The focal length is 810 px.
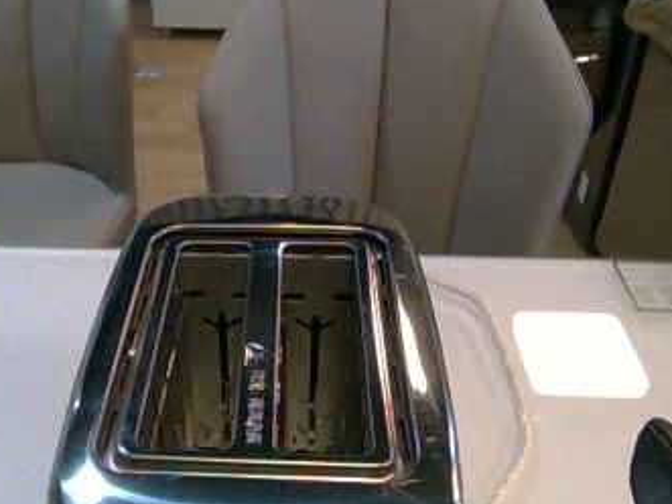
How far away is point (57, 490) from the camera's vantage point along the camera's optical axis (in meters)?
0.281

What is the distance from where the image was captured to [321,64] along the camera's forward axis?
1.069 metres

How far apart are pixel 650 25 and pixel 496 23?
85.3cm

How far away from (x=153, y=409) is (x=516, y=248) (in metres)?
0.869

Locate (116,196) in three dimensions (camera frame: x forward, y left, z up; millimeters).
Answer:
(1398, 388, 99)

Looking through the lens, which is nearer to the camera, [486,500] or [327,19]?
[486,500]

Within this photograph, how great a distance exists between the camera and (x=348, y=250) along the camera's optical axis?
0.426 metres

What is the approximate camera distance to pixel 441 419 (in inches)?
12.67

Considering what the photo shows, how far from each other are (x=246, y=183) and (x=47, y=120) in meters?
0.539

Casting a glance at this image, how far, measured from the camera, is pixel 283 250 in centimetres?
42.1

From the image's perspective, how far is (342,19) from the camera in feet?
3.437

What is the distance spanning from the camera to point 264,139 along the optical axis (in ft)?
3.557

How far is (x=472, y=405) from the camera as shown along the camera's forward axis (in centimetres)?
60.8

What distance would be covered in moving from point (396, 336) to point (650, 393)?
34.7cm

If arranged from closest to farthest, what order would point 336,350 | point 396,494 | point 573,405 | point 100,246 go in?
point 396,494
point 336,350
point 573,405
point 100,246

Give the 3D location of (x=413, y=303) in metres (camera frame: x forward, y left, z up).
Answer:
(0.384, -0.035, -0.024)

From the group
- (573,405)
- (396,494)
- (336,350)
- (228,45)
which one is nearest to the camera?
(396,494)

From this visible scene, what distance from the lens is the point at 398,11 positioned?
3.462 feet

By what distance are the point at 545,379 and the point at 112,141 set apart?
972 millimetres

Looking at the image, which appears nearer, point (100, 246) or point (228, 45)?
point (228, 45)

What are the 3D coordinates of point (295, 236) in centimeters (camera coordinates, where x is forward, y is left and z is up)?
(42.7, 2.2, 0.8)

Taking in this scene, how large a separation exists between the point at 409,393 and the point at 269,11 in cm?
78.9
